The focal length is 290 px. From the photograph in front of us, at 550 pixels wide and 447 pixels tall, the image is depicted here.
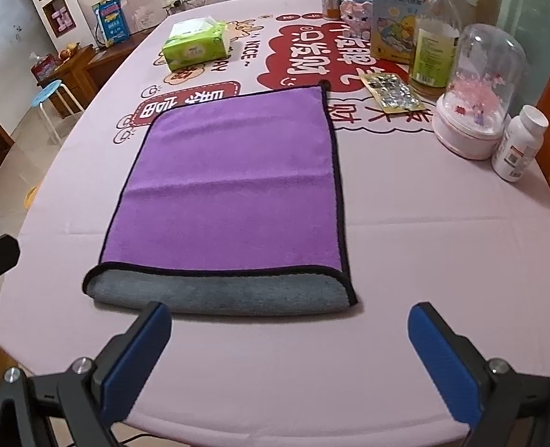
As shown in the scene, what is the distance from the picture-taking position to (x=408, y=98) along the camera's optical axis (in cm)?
38.5

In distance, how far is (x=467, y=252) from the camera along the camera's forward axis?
0.861ft

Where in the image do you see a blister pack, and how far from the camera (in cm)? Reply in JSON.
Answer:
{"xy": [392, 92], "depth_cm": 39.5}

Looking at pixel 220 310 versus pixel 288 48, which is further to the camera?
pixel 288 48

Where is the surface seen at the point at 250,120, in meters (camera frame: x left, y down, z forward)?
(0.037, -0.150, 0.403)

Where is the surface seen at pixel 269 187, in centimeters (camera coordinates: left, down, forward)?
(0.6, -4.1, 33.5)

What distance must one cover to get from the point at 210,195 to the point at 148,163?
0.13 m

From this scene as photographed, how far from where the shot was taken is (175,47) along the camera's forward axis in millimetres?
501

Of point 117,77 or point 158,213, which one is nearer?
point 158,213

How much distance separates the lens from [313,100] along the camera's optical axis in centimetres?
40.6

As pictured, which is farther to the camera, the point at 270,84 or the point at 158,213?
the point at 270,84

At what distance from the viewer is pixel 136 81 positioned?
0.57 meters

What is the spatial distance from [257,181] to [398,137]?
0.657ft

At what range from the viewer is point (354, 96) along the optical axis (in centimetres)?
41.4

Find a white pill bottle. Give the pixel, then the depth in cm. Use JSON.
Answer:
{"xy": [520, 144], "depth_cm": 24.4}

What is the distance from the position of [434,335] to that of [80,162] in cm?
57.3

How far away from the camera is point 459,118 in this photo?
11.85 inches

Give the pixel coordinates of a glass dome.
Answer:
(477,104)

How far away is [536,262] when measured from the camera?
0.24 m

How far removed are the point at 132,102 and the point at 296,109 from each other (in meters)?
0.36
